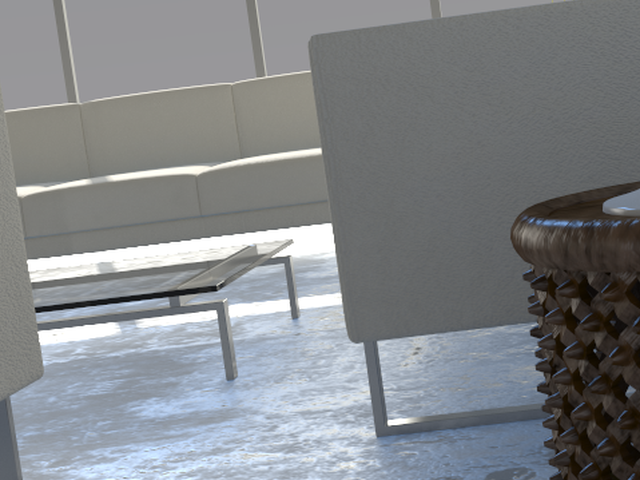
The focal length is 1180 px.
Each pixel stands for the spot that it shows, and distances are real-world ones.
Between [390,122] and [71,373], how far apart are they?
127cm

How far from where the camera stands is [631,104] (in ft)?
5.20

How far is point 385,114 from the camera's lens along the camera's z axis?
5.40 ft

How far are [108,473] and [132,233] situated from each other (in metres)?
2.10

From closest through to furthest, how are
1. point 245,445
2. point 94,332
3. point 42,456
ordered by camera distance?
point 245,445
point 42,456
point 94,332

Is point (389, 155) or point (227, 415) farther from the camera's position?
point (227, 415)

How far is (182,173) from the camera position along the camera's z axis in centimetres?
381

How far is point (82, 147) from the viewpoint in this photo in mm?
4466

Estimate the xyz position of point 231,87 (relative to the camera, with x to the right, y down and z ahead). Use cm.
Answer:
(-32, -55, 435)

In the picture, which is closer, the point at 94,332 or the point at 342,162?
the point at 342,162

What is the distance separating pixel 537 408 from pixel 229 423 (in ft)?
1.78

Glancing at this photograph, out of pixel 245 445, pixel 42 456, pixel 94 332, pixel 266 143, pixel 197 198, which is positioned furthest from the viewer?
pixel 266 143

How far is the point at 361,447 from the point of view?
1723 mm

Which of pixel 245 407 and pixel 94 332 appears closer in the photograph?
pixel 245 407

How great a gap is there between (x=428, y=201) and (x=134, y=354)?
4.26 feet

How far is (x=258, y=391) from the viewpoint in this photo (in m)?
2.20

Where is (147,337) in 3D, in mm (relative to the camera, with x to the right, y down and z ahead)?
(-417, 237, 2995)

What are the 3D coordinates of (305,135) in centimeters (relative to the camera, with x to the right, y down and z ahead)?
(-5, -38, 431)

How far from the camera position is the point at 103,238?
386 centimetres

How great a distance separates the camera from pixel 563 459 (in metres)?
1.13

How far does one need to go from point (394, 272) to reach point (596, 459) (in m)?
0.64

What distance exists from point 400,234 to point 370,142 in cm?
14

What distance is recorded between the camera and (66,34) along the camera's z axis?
6.45 metres
